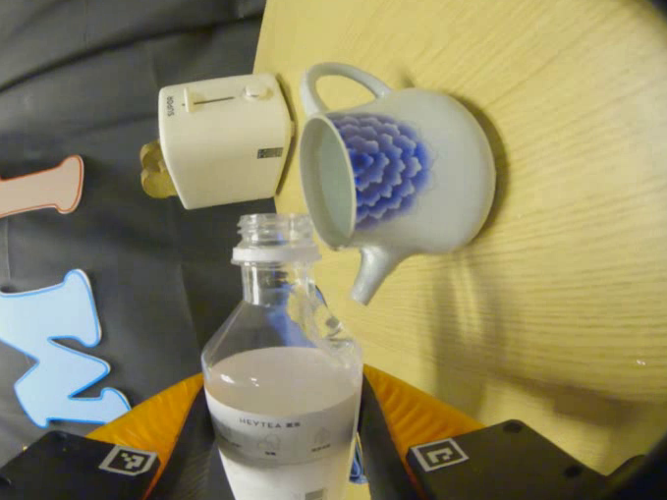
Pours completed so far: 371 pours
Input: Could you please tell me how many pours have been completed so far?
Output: 371 pours
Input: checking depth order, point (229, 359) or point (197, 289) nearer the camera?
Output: point (229, 359)
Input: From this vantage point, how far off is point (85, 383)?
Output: about 0.394m
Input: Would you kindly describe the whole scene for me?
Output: A gripper with orange fingers is at a clear, uncapped bottle holding a pale liquid. Nearby on a light wood-grain surface are a pale teapot with a blue floral pattern and a white toy-like toaster. Dark fabric and large decorative letter shapes can be seen off to one side.
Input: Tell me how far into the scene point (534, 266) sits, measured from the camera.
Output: about 0.116m
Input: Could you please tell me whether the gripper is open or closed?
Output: Closed around a bottle.
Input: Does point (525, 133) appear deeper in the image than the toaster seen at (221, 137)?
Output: nope
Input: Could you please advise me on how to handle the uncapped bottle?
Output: Keep it upright and grip gently.
